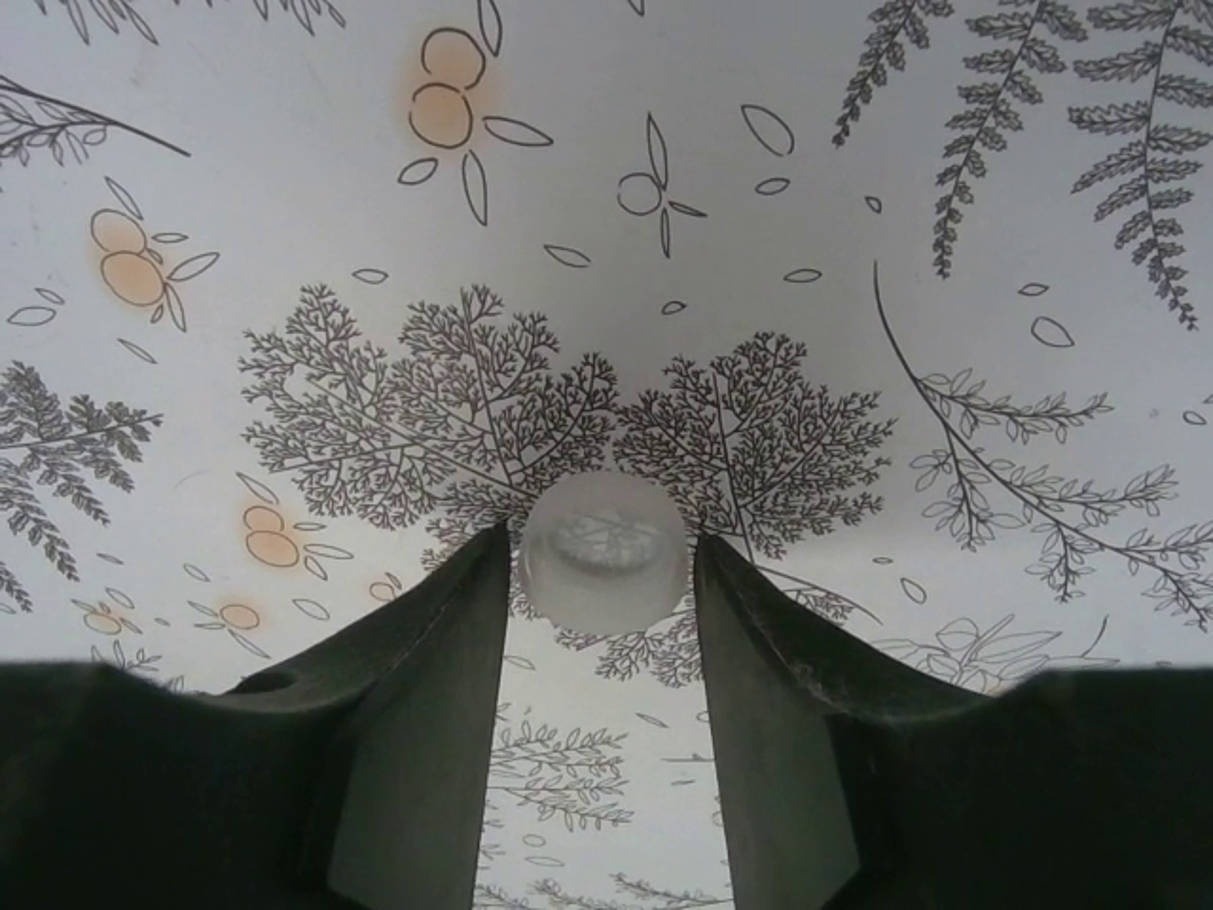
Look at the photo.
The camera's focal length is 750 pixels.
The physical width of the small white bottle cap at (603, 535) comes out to 32 millimeters.
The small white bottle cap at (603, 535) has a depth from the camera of 140 millimeters.
